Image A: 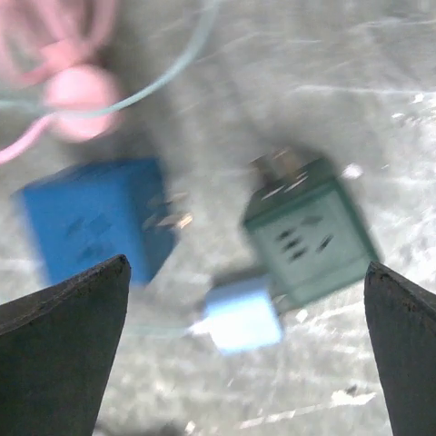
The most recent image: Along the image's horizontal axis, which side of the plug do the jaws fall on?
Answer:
left
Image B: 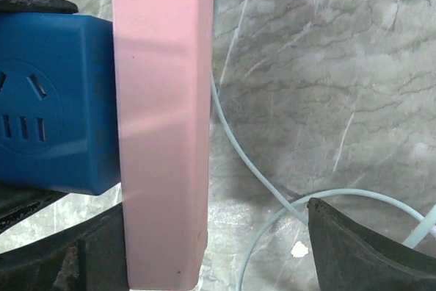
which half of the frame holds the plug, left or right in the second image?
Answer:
left
